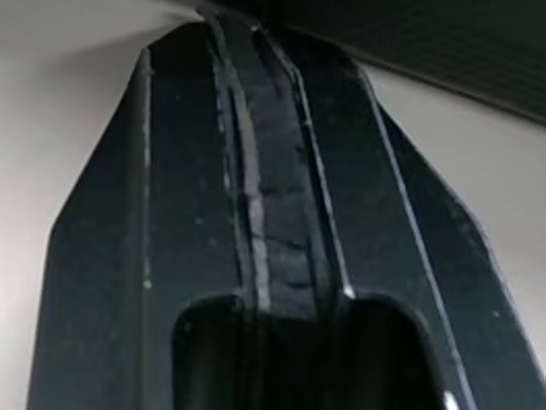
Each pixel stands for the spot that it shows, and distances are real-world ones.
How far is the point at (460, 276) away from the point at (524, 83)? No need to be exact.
3 cm
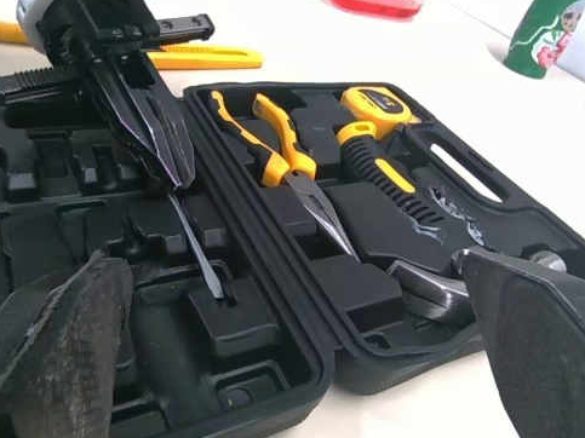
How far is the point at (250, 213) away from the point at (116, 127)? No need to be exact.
7 cm
